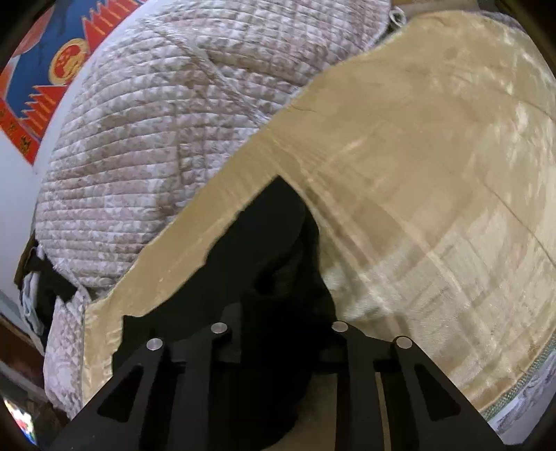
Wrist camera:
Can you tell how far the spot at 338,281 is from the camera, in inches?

~4.8 in

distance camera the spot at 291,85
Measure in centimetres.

~40.1 cm

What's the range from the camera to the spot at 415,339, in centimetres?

~7.7 cm

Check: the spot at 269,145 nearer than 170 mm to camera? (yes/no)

No

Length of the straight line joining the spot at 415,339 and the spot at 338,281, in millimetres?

~58 mm

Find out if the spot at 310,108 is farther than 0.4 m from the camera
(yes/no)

No

